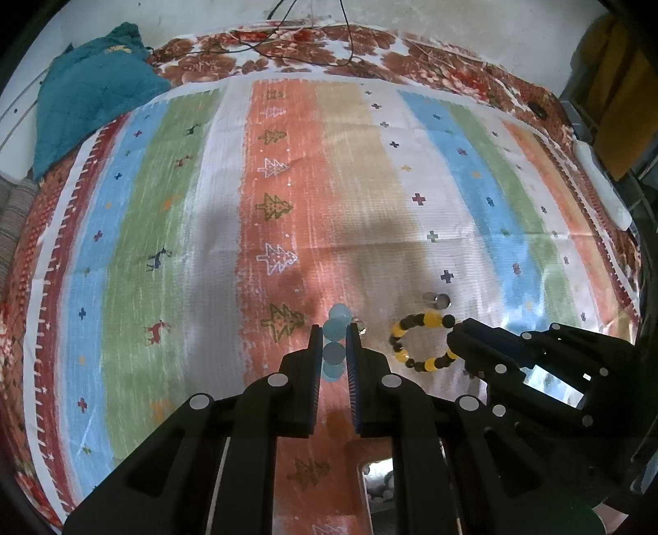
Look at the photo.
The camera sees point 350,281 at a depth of 26.4 cm.
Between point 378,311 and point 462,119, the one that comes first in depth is point 378,311.
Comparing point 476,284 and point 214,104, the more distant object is point 214,104.
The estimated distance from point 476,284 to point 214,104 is 52.5 cm.
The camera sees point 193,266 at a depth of 24.1 cm.
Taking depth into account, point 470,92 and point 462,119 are 24.2 cm apart.
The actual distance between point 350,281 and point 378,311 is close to 4.3 cm.
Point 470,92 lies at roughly 54.4 cm from the camera.
